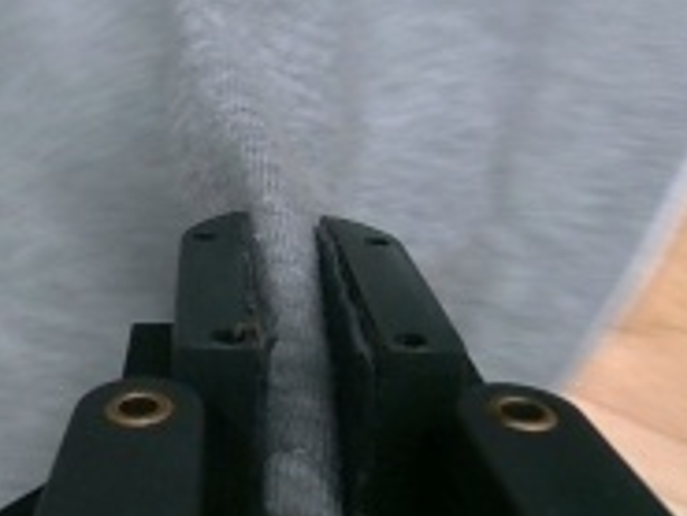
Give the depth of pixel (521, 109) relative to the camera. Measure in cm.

18.2 centimeters

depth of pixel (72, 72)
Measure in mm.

161 millimeters

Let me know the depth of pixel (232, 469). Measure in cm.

7.9 centimeters

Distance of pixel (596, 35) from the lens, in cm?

19.8 centimeters

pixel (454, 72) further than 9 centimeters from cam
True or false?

true

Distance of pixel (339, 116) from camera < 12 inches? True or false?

true

